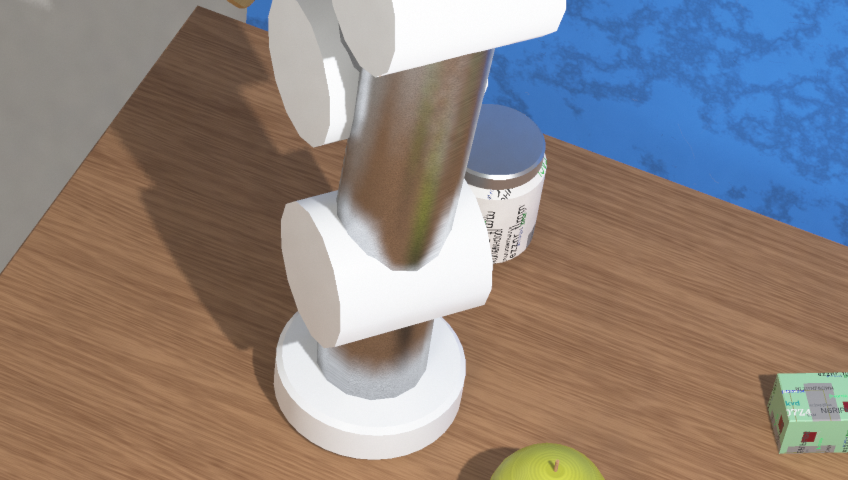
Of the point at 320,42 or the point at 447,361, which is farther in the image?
the point at 447,361

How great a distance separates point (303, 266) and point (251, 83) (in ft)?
1.124

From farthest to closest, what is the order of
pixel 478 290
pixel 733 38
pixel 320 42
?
pixel 733 38 → pixel 478 290 → pixel 320 42

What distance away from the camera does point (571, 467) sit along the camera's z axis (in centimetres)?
180.5

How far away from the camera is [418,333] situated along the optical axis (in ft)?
6.052

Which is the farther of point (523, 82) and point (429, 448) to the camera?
point (523, 82)

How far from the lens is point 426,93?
1636mm

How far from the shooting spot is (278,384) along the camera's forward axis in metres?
1.898

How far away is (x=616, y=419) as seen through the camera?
1.935m

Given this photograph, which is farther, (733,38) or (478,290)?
(733,38)

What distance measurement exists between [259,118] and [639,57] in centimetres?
32.3

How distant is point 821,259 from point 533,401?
0.894 ft

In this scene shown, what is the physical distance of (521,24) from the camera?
159.4 cm

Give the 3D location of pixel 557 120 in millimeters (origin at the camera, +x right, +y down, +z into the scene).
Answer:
(112, -100, 2290)

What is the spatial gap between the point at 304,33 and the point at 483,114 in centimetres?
31.1

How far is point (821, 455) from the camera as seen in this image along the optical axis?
1932mm

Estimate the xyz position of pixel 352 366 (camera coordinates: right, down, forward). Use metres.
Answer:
(-0.049, 0.086, 1.858)

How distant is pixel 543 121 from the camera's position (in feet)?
7.538

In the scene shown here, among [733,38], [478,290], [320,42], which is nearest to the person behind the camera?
[320,42]

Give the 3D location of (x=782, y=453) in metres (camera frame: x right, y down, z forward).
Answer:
(0.253, 0.151, 1.928)

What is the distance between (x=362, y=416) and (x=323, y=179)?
10.17 inches

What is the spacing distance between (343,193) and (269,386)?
0.221m

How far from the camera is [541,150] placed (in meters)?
1.972
